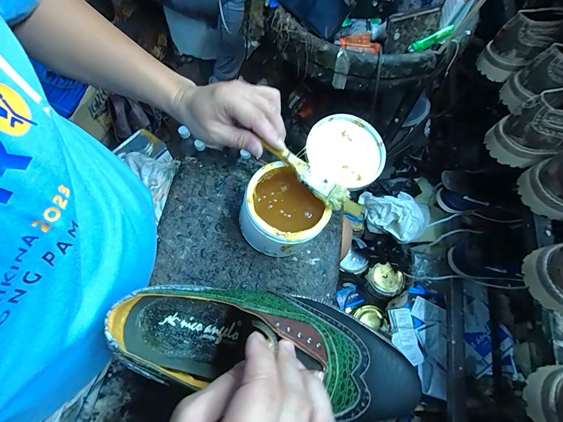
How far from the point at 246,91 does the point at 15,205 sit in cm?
23.9

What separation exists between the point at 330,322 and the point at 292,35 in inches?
19.36

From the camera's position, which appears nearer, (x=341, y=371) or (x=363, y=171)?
(x=341, y=371)

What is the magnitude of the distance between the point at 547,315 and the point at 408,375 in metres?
0.246

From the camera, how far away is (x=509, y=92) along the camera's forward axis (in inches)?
19.61

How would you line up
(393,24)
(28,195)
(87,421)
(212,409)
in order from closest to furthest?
(212,409), (28,195), (87,421), (393,24)

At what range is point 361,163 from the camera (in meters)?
0.394

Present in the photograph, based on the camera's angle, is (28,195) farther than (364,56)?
No

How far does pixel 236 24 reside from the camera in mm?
883

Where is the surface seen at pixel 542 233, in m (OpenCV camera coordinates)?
(0.376, 0.032, 0.417)

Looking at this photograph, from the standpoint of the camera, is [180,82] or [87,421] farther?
[180,82]

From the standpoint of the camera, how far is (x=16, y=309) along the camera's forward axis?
20.4 centimetres

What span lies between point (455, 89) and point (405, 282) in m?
0.655

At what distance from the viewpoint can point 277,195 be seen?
1.226 feet

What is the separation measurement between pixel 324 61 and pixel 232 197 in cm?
30.2

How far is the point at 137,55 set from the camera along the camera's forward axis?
34.9cm

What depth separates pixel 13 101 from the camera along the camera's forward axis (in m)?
0.183

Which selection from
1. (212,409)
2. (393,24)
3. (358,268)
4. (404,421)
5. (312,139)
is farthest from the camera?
(358,268)

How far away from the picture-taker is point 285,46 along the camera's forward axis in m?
0.551

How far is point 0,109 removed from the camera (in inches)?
6.91

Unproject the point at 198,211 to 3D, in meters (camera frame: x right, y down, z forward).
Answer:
(-0.115, 0.000, 0.401)

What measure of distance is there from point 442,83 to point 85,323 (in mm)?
1198

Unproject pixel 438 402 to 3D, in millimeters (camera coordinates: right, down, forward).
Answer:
(329, 401, 604)
